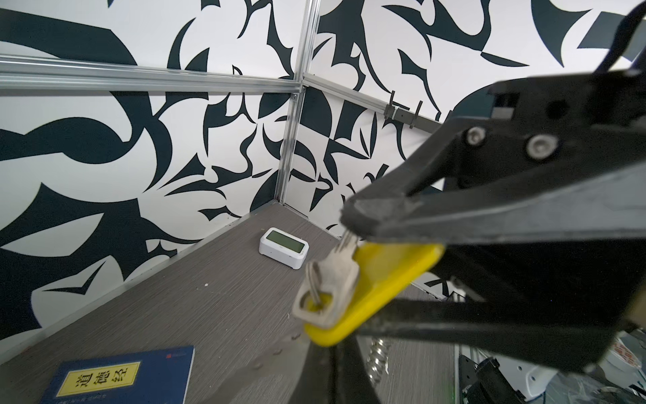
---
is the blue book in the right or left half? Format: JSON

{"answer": "left"}

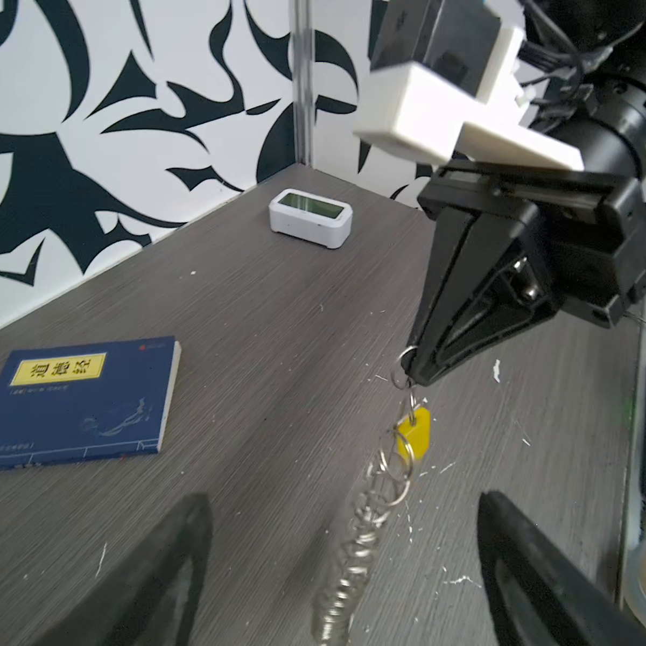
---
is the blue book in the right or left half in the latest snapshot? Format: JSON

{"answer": "left"}

